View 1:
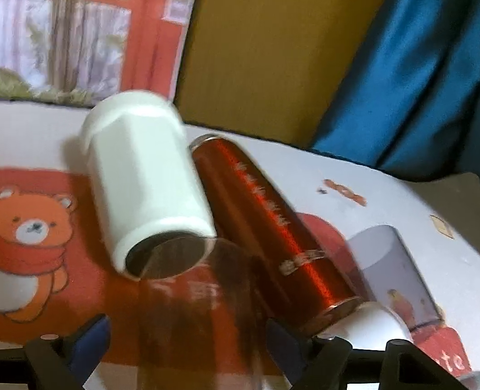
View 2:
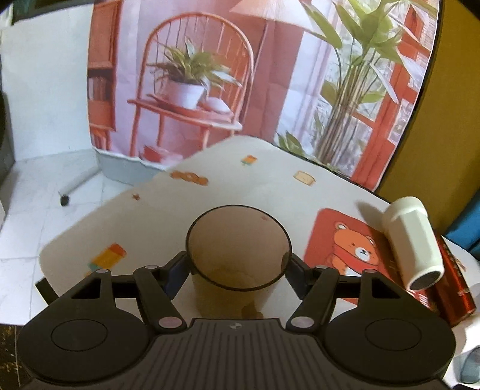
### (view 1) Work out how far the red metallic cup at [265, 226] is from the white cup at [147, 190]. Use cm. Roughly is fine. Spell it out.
Nine centimetres.

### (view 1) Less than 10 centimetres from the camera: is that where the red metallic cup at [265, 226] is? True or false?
False.

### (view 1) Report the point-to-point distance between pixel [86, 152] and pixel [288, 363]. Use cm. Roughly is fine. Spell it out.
Twenty-two centimetres.

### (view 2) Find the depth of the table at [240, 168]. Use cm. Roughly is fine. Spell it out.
Forty-one centimetres.

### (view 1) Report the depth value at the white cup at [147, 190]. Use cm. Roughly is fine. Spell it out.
Twenty centimetres.

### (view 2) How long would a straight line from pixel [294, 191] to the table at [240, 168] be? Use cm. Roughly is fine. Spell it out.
Eleven centimetres.

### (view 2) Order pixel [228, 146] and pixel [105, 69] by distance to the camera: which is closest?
Pixel [228, 146].

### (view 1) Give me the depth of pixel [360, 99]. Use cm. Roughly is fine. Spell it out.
Forty-five centimetres.

